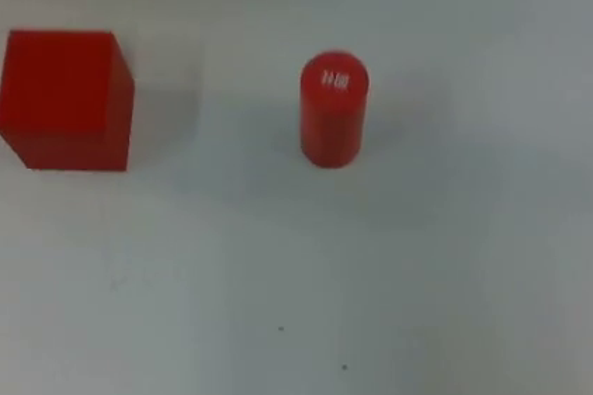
| the cylinder real width | 27 millimetres |
| the cylinder range from camera | 356 millimetres |
| straight-line distance the cylinder near x=333, y=107 to the cube near x=63, y=99 | 119 millimetres |
